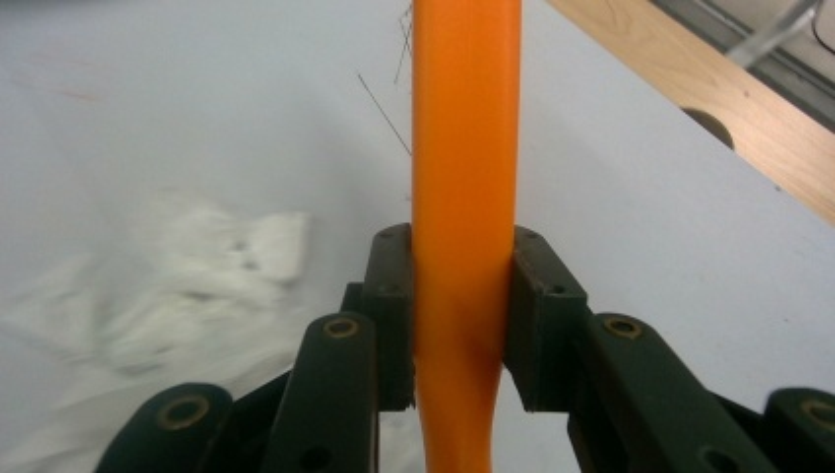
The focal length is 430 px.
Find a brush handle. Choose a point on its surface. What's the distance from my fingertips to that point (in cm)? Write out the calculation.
Where the fingertips would meet: at (450, 261), depth: about 11.2 cm
Brush handle: at (465, 148), depth: about 8.5 cm
Ahead = object depth - fingertip depth = 8.5 - 11.2 = -2.7 cm
Right of the fingertips: about 0.1 cm
Down from the fingertips: about -2.4 cm
Straight-line distance = sqrt(ahead^2 + right^2 + down^2) = sqrt((-2.7)^2 + 0.1^2 + (-2.4)^2) = 3.6 cm
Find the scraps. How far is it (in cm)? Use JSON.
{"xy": [197, 267], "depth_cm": 19.7}
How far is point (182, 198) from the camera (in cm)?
21.1
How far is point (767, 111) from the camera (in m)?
0.294
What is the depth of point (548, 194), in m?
0.230
